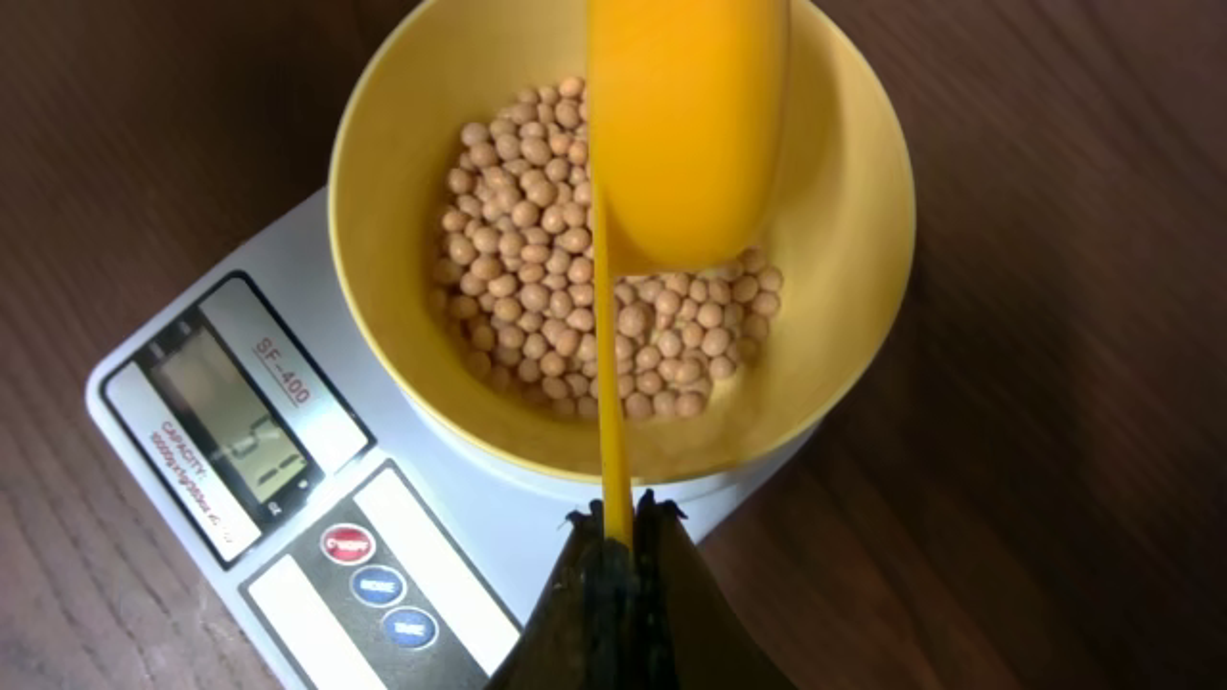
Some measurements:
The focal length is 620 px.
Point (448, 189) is 54 mm above the table.
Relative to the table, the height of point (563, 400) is 46 mm.
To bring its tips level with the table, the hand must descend 101 mm.
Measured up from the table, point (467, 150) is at 54 mm.
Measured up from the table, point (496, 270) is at 56 mm.
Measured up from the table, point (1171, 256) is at 0 mm.
